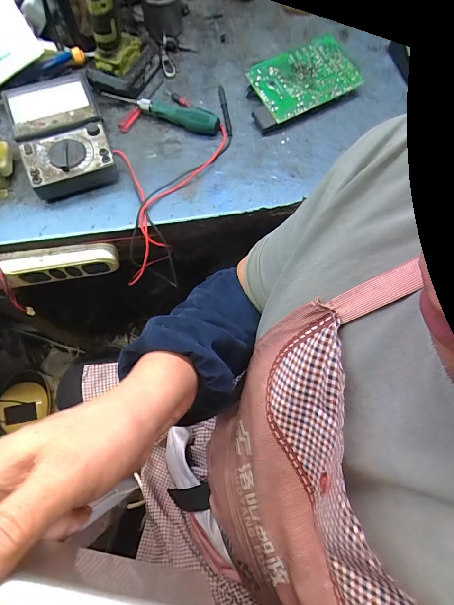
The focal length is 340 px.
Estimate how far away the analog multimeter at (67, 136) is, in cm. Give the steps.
Edge pixels: (43, 81), (76, 194)
Physical size parallel to the image plane ≈ 15.9 cm
Size in pixels = sqrt((76 - 43)^2 + (194 - 81)^2) = 118 px
Depth = focal length * physical size / size in pixels = 340 * 15.9 / 118 = 45.8 cm
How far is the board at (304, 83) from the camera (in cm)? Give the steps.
Edge pixels: (253, 118), (360, 72)
Physical size parallel to the image plane ≈ 17.7 cm
Size in pixels = sqrt((360 - 253)^2 + (118 - 72)^2) = 116 px
Depth = focal length * physical size / size in pixels = 340 * 17.7 / 116 = 51.9 cm
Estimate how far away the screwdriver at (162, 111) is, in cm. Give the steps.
Edge pixels: (101, 95), (220, 125)
Physical size parallel to the image plane ≈ 17.8 cm
Size in pixels = sqrt((220 - 101)^2 + (125 - 95)^2) = 123 px
Depth = focal length * physical size / size in pixels = 340 * 17.8 / 123 = 49.2 cm
